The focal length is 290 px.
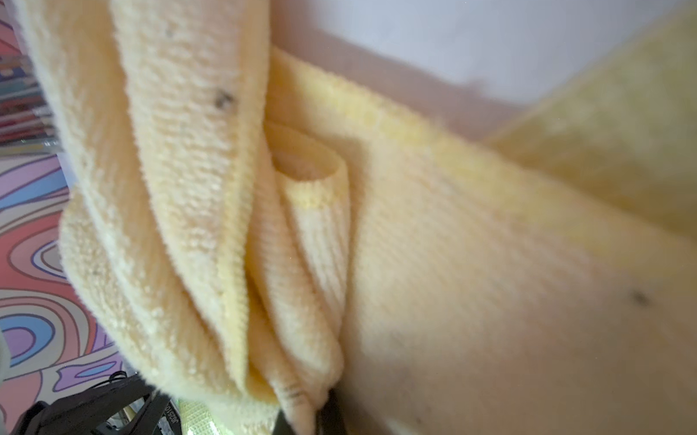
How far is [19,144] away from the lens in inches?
9.37

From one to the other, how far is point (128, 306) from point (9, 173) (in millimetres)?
511

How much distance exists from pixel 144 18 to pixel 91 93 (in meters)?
0.017

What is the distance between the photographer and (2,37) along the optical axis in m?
0.307

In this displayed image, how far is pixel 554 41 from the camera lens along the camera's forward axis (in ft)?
0.135

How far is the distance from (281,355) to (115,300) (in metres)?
0.045

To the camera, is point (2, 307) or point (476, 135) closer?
point (476, 135)

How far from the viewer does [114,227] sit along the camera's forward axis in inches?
2.20

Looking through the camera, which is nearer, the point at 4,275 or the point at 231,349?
the point at 231,349

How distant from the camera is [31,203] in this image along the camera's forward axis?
1.244ft

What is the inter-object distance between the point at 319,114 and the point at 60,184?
0.555 metres

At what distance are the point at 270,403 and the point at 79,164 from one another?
7.0cm

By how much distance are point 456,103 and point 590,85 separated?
1.6 cm

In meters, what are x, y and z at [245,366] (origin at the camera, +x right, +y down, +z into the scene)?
(-0.028, 0.038, 0.074)

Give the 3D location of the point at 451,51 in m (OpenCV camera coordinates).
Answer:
(0.014, -0.022, 0.045)

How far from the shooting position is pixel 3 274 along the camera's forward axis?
37.6 cm

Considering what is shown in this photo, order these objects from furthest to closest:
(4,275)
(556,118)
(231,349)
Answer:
(4,275) > (231,349) > (556,118)

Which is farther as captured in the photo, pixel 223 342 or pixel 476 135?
pixel 223 342

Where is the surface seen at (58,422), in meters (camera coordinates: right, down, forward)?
(-0.182, 0.120, 0.157)

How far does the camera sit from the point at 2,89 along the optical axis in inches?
8.63

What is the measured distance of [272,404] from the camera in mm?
77

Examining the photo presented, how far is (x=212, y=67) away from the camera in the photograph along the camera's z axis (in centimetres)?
4.9

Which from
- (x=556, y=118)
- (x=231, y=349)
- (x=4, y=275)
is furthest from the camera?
(x=4, y=275)
